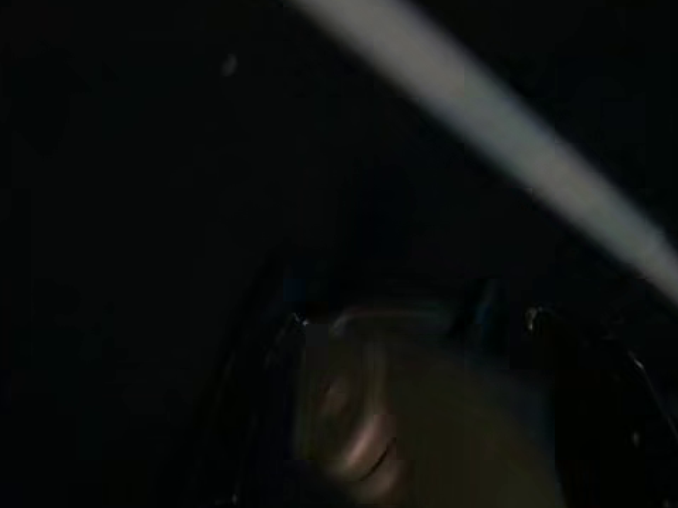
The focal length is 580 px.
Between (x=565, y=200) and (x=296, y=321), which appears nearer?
(x=296, y=321)

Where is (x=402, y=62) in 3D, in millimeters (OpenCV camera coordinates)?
(60, -180, 542)

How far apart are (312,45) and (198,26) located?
0.094 meters

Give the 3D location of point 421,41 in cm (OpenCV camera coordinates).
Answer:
(7.8, -20.1, 54.4)

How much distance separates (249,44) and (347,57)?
0.289ft

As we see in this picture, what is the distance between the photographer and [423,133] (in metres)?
0.562

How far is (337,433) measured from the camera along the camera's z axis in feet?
1.033

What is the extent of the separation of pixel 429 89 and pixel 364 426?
1.185 ft

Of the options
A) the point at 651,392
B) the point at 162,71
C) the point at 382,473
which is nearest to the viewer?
the point at 651,392

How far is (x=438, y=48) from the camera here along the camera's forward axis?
21.75 inches

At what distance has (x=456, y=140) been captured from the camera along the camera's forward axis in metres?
0.577

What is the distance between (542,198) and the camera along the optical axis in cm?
62.9

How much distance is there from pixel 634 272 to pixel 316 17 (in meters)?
0.501

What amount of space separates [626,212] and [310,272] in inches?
15.91

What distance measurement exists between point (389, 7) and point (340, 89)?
0.091 metres

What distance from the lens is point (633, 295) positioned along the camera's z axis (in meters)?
0.716

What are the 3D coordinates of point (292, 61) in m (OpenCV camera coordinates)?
(-0.039, -0.164, 0.498)

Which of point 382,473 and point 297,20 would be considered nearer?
point 382,473

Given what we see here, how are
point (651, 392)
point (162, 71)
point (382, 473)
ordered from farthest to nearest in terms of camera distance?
1. point (162, 71)
2. point (382, 473)
3. point (651, 392)

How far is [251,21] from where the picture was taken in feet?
1.570

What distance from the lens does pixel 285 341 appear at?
0.094 metres

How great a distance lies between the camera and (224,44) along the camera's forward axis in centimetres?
47.6

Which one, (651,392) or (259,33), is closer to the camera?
(651,392)
